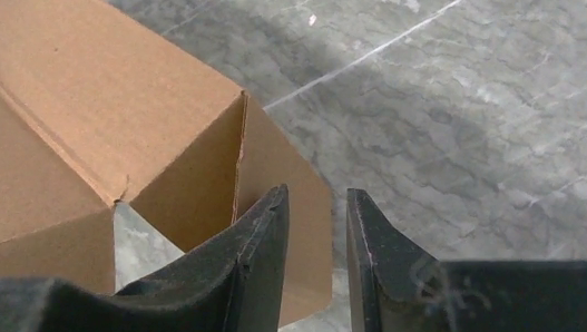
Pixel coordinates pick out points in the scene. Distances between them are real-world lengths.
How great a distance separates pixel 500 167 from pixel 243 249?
0.150 metres

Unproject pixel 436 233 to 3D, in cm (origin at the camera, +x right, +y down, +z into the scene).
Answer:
(6.5, 3.0, 21.6)

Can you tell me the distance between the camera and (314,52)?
0.254 m

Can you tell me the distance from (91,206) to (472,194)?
15.4 centimetres

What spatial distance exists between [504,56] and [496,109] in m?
0.025

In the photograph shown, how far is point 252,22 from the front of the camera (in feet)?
0.897

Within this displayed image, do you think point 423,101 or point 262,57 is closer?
point 423,101

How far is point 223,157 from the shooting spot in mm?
154

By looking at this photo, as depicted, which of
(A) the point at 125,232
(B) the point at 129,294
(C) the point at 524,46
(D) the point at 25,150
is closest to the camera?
(B) the point at 129,294

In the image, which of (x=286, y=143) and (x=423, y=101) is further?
(x=423, y=101)

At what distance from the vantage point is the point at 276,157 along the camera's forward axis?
16.9 centimetres

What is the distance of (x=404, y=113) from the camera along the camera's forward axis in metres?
0.228

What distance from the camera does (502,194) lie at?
204mm

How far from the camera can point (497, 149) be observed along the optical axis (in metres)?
0.208

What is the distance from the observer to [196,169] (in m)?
0.148

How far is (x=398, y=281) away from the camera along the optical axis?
0.075 m

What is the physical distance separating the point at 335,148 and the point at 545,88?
10.1 centimetres

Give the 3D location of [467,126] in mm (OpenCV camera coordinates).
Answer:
(80, -18, 214)

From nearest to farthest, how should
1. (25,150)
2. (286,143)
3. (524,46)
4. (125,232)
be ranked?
(25,150) < (286,143) < (524,46) < (125,232)

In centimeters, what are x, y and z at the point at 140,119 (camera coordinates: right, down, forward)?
(-4.6, -1.4, 15.2)

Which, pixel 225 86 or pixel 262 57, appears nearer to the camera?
pixel 225 86

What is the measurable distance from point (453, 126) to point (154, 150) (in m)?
0.136

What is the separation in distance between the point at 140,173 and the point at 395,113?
0.131 meters
